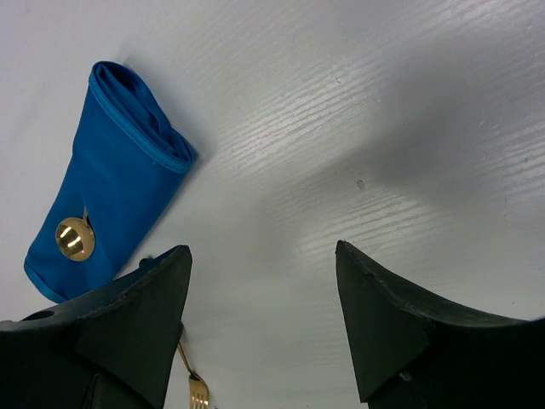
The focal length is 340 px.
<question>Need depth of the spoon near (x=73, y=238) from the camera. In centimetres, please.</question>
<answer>Looks like 29cm.</answer>
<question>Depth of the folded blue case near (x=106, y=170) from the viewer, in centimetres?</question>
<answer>Close to 23cm.</answer>
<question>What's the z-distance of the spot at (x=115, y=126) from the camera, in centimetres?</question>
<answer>The spot at (x=115, y=126) sits about 21cm away.</answer>
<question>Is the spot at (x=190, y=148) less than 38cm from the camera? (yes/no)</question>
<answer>Yes</answer>
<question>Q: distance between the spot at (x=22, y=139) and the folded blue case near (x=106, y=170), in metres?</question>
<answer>Close to 0.15m.</answer>
